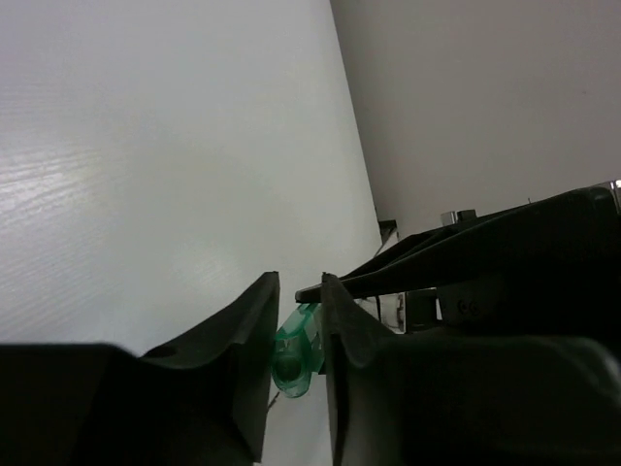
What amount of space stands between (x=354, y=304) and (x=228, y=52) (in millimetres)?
421

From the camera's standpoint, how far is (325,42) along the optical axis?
0.699 metres

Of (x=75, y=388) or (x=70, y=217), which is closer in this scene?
(x=75, y=388)

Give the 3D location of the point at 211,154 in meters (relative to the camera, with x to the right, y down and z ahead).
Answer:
(-0.108, -0.082, 0.399)

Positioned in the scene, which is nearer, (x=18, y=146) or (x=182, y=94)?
(x=18, y=146)

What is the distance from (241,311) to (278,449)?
419mm

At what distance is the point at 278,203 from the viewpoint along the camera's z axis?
50.5 cm

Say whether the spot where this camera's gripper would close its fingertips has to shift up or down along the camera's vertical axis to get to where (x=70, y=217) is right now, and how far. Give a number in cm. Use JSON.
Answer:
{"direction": "up", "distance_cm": 2.9}

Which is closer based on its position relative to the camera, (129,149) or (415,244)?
(415,244)

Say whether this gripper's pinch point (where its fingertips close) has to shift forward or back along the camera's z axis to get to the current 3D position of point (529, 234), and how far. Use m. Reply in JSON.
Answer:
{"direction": "back", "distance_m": 0.020}

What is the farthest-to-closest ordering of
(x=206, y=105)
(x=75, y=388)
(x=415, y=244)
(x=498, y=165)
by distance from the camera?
(x=498, y=165)
(x=206, y=105)
(x=415, y=244)
(x=75, y=388)

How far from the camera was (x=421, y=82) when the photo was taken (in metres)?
0.804

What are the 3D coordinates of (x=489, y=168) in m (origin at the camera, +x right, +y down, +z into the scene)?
(0.376, -0.139, 0.812)

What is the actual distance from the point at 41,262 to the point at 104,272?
1.74 inches

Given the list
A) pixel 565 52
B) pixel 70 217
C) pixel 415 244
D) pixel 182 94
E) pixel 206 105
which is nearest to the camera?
pixel 415 244

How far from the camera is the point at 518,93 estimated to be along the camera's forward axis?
738 millimetres

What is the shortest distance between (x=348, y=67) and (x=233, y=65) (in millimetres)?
476

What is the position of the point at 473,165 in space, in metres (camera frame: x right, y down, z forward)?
(0.347, -0.147, 0.823)

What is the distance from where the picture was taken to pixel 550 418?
3.0cm

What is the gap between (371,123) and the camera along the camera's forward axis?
0.881 m

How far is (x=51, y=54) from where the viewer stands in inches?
10.43

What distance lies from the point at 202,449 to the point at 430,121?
856 mm

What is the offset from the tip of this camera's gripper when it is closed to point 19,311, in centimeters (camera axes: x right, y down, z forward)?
(-17.6, 3.0, 8.4)

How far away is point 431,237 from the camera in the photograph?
18.6cm

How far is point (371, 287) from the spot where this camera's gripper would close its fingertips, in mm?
32

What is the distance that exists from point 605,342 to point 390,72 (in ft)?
2.630

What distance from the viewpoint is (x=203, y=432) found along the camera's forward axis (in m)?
0.064
